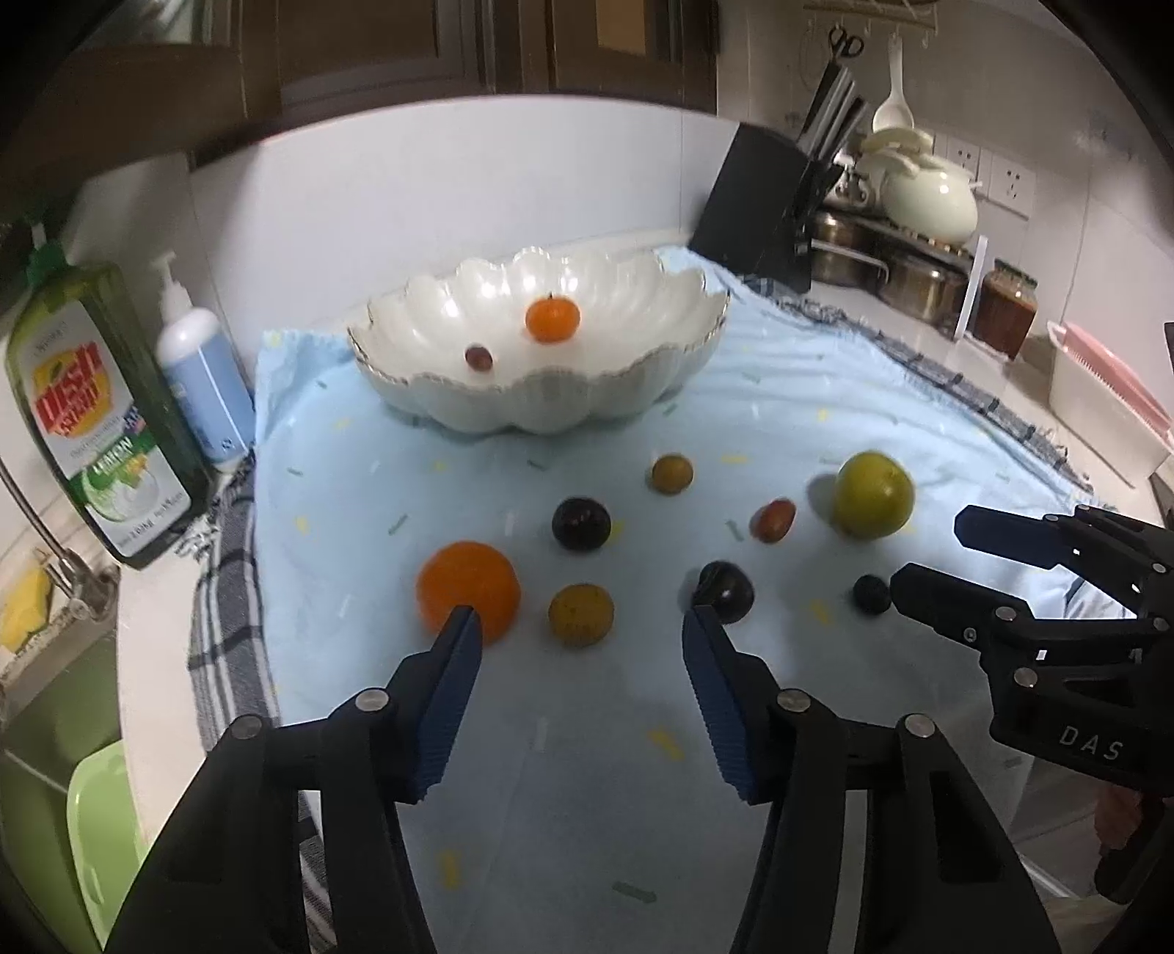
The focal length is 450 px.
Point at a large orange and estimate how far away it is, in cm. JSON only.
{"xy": [475, 574], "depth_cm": 17.7}
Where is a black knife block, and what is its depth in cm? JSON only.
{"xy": [768, 190], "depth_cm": 41.9}
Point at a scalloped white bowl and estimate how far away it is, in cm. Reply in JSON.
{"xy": [650, 326], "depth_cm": 36.6}
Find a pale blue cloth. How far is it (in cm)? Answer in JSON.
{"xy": [580, 783], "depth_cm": 14.1}
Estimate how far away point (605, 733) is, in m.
0.156
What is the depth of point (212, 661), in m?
0.167
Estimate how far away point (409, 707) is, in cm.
7.3
